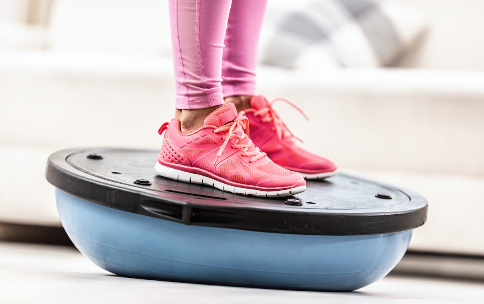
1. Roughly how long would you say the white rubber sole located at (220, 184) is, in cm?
Approximately 26.1 centimetres
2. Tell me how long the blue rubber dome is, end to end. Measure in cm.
Approximately 56.0 centimetres
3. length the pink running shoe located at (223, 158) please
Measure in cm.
Approximately 26.1 centimetres
